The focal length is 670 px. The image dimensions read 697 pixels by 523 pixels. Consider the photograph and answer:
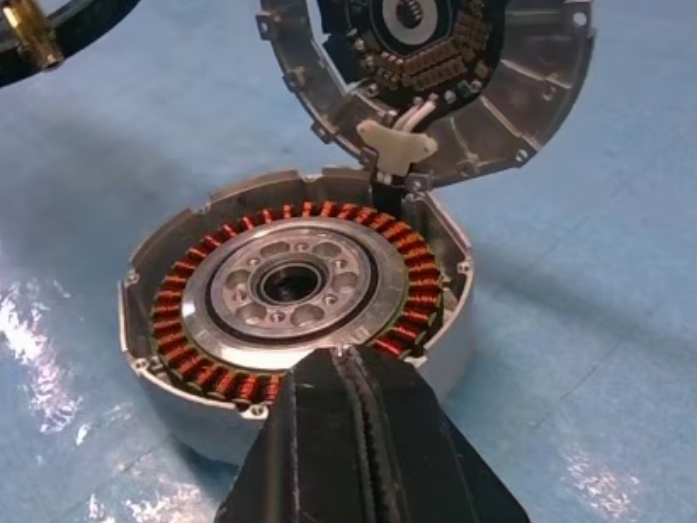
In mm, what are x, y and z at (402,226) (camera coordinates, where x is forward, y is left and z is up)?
(201, -15, 10)

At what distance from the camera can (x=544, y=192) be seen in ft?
0.800

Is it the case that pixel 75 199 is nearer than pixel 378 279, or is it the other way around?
pixel 378 279

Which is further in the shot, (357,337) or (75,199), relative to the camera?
(75,199)

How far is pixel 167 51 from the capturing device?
15.45 inches

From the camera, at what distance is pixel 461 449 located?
3.04 inches

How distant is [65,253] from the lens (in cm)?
25.9

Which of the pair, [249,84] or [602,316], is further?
[249,84]

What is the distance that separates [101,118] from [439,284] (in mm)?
240

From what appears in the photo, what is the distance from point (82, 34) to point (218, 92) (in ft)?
0.436

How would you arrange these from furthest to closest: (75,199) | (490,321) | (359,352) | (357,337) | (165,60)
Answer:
(165,60) → (75,199) → (490,321) → (357,337) → (359,352)

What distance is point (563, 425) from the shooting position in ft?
0.571

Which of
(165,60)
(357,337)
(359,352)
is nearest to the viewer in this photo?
(359,352)

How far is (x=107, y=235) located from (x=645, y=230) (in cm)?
19.4

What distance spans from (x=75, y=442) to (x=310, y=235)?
93mm

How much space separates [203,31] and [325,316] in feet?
0.952

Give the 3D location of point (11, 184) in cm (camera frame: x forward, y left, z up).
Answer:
(30.9, 16.3, 3.8)

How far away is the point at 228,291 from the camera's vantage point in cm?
18.5

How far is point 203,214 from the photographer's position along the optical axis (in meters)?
0.211

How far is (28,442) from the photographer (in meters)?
0.190

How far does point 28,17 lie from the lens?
0.193m

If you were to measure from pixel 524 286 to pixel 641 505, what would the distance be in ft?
0.243

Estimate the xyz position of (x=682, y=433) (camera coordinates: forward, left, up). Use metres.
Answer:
(0.168, -0.079, -0.042)
